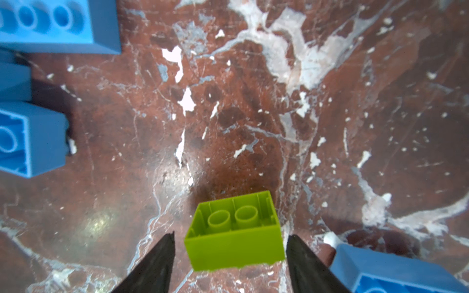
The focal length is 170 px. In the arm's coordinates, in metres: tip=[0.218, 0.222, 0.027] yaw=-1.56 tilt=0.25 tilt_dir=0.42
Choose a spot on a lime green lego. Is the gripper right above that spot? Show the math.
Lime green lego: at (233, 236)
Going straight down, the gripper lands at: (226, 241)
Error right in the picture ~ 0.004 m
Error up in the picture ~ 0.016 m
Picture right, in the arm's axes = (cos(yaw), sin(yaw)) = (cos(-1.56), sin(-1.56)) = (0.011, -1.000)
Picture up, in the arm's axes = (-sin(yaw), cos(yaw)) = (1.000, 0.011)
Move = error right * picture right + error up * picture up = 0.004 * (0.011, -1.000) + 0.016 * (1.000, 0.011) = (0.016, -0.004) m
Target = tip + move = (0.218, 0.222) + (0.016, -0.004) = (0.234, 0.218) m
Distance to move = sqrt(0.016**2 + (-0.004)**2) = 0.016 m
Lined up (within 0.02 m)? 0.016 < 0.02, so yes
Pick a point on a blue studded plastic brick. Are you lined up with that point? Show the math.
Blue studded plastic brick: at (368, 271)
Going straight down, the gripper lands at: (226, 241)
Error right in the picture ~ 0.078 m
Error up in the picture ~ -0.011 m
Picture right, in the arm's axes = (cos(yaw), sin(yaw)) = (cos(-1.56), sin(-1.56)) = (0.011, -1.000)
Picture up, in the arm's axes = (-sin(yaw), cos(yaw)) = (1.000, 0.011)
Move = error right * picture right + error up * picture up = 0.078 * (0.011, -1.000) + (-0.011) * (1.000, 0.011) = (-0.010, -0.078) m
Target = tip + move = (0.218, 0.222) + (-0.010, -0.078) = (0.208, 0.144) m
Distance to move = sqrt((-0.010)**2 + (-0.078)**2) = 0.079 m
Lined up (within 0.02 m)? 0.079 >= 0.02, so no
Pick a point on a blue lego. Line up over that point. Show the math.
Blue lego: at (33, 127)
Going straight down, the gripper lands at: (226, 241)
Error right in the picture ~ -0.098 m
Error up in the picture ~ 0.061 m
Picture right, in the arm's axes = (cos(yaw), sin(yaw)) = (cos(-1.56), sin(-1.56)) = (0.011, -1.000)
Picture up, in the arm's axes = (-sin(yaw), cos(yaw)) = (1.000, 0.011)
Move = error right * picture right + error up * picture up = -0.098 * (0.011, -1.000) + 0.061 * (1.000, 0.011) = (0.060, 0.099) m
Target = tip + move = (0.218, 0.222) + (0.060, 0.099) = (0.278, 0.321) m
Distance to move = sqrt(0.060**2 + 0.099**2) = 0.116 m
Already lined up (within 0.02 m)? 0.116 >= 0.02, so no
